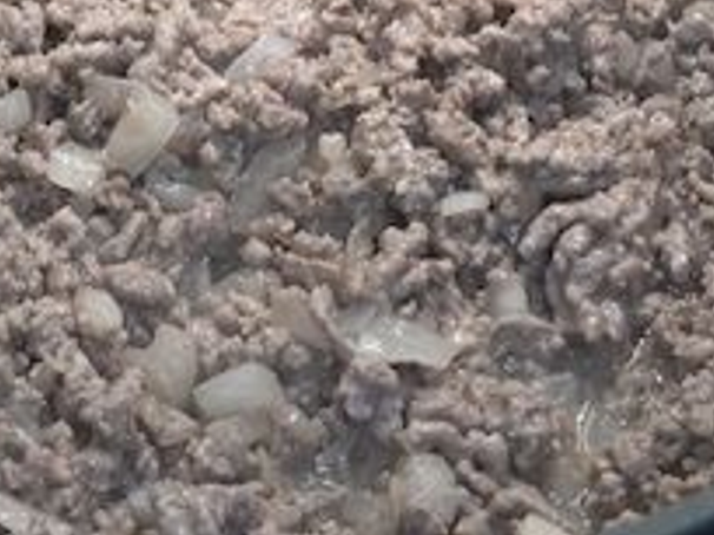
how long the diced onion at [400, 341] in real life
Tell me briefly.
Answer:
1.7 cm, roughly.
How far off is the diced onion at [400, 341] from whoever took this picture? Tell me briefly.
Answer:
Looks like 56.2 cm.
